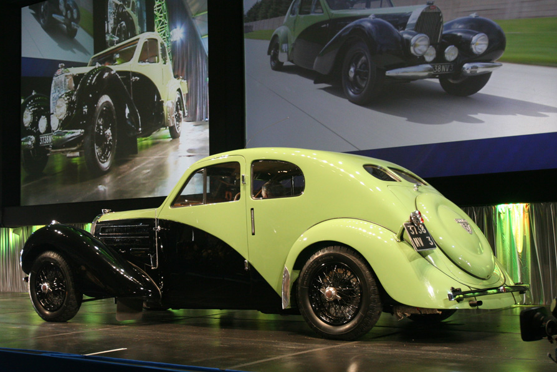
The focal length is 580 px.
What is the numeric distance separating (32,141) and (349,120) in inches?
266

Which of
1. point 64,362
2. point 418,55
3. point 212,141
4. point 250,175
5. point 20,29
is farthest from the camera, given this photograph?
point 20,29

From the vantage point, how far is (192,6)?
30.9 feet

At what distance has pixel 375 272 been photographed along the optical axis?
397cm

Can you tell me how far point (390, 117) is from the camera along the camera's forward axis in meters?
7.35

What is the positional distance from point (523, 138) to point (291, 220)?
130 inches

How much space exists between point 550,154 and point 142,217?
171 inches

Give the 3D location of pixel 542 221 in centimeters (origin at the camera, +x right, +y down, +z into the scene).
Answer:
(302, 40, 669)

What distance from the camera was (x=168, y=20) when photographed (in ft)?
31.7

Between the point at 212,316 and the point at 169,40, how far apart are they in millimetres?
5295

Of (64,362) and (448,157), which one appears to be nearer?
(64,362)

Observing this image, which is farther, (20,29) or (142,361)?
(20,29)

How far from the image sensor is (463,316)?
5841 millimetres

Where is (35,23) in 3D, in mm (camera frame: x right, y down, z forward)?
(-4870, -3257, 11473)

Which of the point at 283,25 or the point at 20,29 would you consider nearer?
the point at 283,25

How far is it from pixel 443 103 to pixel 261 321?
136 inches

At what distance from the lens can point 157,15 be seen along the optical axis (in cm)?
978

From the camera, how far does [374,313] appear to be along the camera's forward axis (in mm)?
3960

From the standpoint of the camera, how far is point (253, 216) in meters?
4.69

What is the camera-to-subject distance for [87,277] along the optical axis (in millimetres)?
5222

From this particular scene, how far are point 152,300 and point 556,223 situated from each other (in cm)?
455

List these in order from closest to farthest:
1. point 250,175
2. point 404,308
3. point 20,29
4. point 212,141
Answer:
point 404,308, point 250,175, point 212,141, point 20,29

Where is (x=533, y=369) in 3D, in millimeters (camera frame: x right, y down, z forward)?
(1339, 966, 3080)
